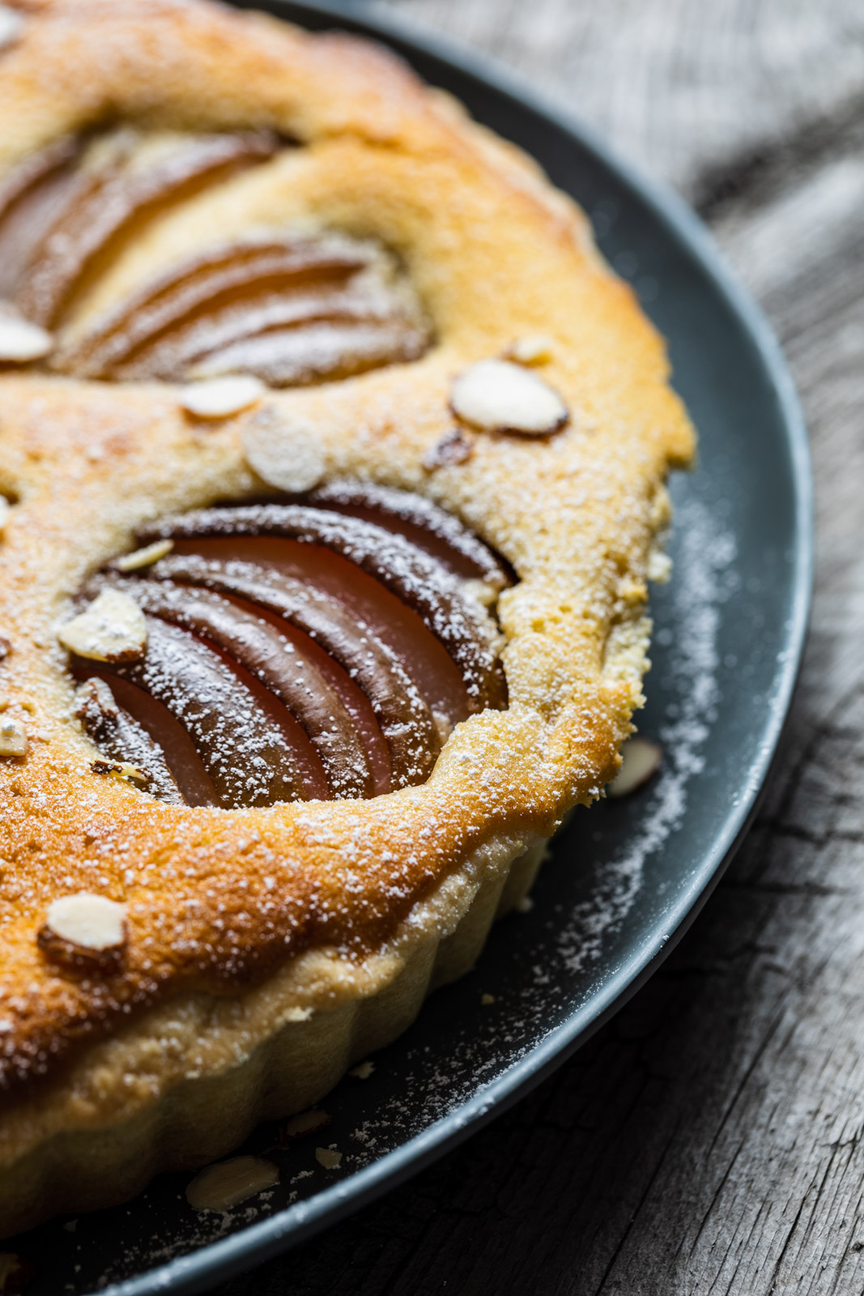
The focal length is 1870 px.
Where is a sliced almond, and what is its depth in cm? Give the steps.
Location: (507, 399)
Endpoints: (453, 385), (569, 416)
Apparent size = √((569 − 453)² + (416 − 385)²) = 120 px
Real size ≈ 1.6 cm
Distance from the camera = focal length × real size ÷ apparent size = 1870 × 1.6 ÷ 120 = 24.9 cm
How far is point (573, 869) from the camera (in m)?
0.242
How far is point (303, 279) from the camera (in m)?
0.263
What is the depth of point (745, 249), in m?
0.328
